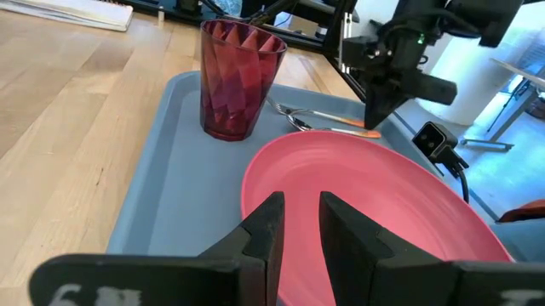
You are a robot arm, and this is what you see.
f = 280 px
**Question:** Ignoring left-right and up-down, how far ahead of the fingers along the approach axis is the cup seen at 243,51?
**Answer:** 7.2 in

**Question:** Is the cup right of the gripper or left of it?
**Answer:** left

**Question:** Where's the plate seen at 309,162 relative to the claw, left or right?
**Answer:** right

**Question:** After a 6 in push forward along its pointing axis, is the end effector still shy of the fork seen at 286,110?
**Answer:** yes

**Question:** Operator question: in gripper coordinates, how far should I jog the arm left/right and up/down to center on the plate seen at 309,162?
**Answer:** 1.2 in right, 2.6 in down

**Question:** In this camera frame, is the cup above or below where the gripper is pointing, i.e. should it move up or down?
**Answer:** up

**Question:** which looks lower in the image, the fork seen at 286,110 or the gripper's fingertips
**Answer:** the gripper's fingertips

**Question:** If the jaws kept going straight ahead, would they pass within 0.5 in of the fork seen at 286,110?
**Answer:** no

